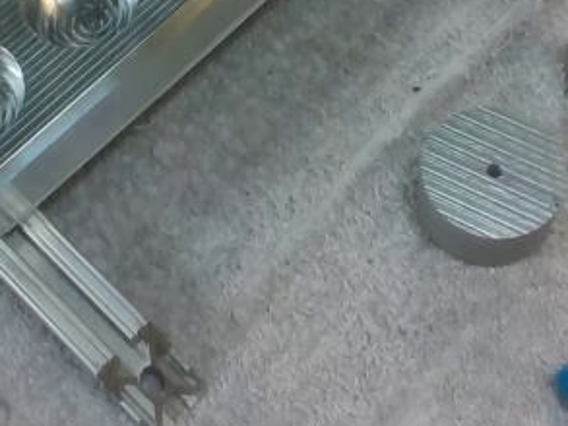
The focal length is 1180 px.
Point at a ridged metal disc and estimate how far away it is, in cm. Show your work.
Location: (491, 192)
Opposite edges: (452, 254), (519, 121)
Size in the image = sqrt((519 - 452)^2 + (254 - 121)^2) = 149 px
Real size ≈ 5.2 cm
Depth = focal length * real size / size in the image = 1180 * 5.2 / 149 = 41.2 cm
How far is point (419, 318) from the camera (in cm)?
40.8
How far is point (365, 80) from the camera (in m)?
0.450
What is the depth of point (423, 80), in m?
0.449
